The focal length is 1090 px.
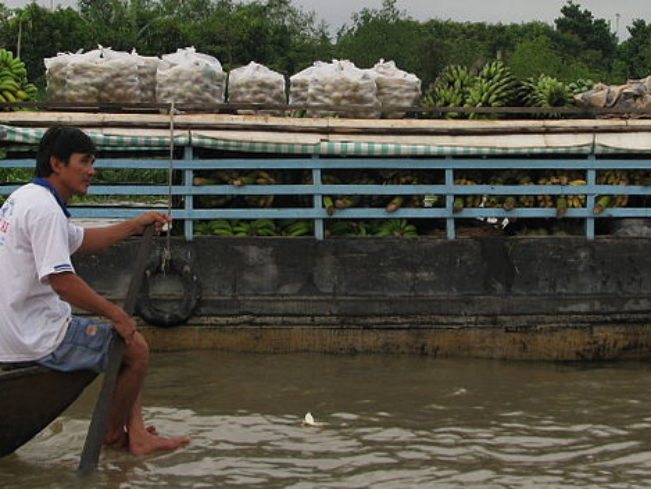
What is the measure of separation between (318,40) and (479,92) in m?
36.1

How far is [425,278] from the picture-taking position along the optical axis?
23.1 ft

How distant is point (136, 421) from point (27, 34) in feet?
80.9

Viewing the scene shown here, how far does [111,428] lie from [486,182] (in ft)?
10.5

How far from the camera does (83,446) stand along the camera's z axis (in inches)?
199

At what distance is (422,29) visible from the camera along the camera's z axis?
38.8 meters

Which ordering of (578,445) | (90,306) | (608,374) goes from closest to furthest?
(90,306), (578,445), (608,374)

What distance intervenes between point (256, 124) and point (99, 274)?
1.38 m

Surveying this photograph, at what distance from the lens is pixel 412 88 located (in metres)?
7.40

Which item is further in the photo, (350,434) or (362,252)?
(362,252)

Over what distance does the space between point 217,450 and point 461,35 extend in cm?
3724

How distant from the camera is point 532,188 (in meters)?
7.04

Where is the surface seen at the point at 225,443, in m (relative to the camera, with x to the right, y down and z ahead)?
(-0.50, 0.98, 5.46)

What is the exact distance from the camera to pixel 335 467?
5111mm

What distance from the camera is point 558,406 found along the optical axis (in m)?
6.13

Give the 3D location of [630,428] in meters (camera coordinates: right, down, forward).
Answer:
(1.57, 0.95, 5.72)

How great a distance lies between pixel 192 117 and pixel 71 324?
2451 millimetres

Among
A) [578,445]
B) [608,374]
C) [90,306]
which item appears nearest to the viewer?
[90,306]

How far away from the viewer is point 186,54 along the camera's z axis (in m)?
7.31

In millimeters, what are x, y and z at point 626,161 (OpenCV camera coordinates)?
(1947, -536, 7077)

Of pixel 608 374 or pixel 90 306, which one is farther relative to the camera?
pixel 608 374

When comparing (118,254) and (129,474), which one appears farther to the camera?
(118,254)

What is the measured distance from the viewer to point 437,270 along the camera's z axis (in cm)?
703
